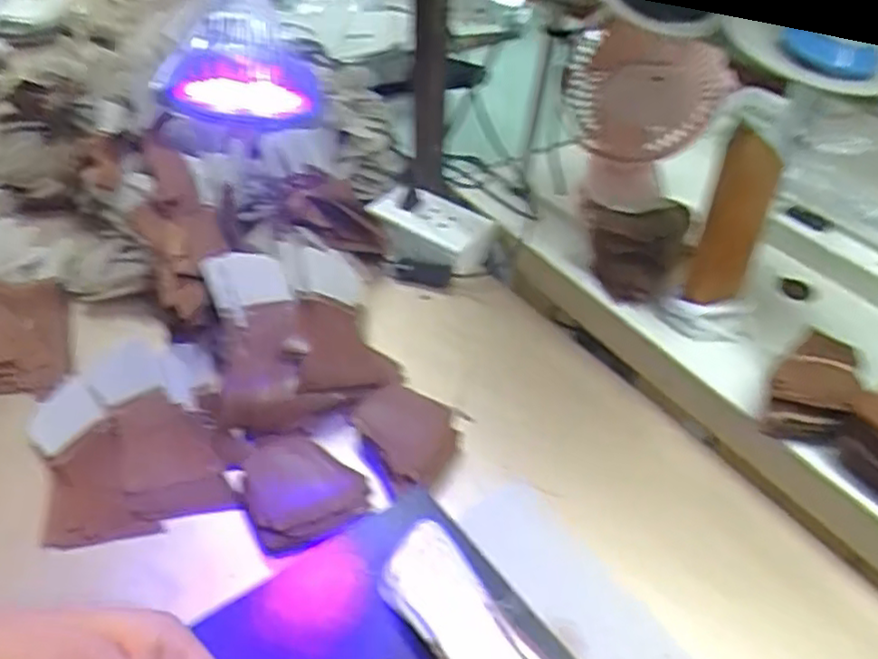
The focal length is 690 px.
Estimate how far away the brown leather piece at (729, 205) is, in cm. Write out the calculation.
Opposite edges: (758, 134), (702, 304)
True span ≈ 14.2 cm
Span in the image = √((758 − 702)² + (304 − 134)²) = 179 px
Distance from the camera = focal length × true span / span in the image = 690 × 14.2 / 179 = 54.7 cm
